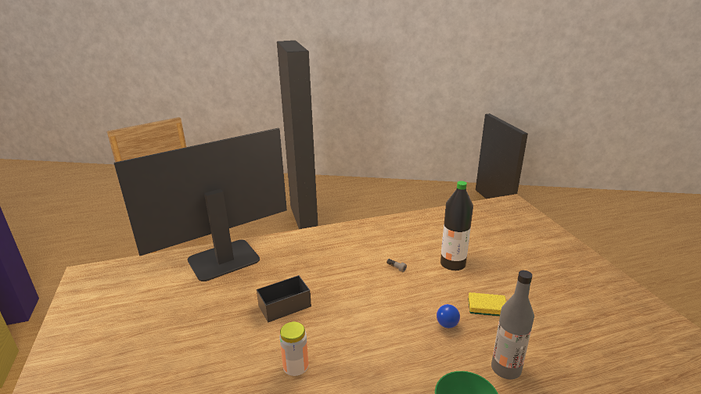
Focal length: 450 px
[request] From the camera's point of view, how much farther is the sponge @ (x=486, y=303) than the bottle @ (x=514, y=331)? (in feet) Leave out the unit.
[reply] 0.9
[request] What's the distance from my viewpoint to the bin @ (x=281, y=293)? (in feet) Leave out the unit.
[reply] 4.7
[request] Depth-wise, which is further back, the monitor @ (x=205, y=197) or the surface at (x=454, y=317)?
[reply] monitor @ (x=205, y=197)
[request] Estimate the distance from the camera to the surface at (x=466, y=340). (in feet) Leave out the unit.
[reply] 4.2
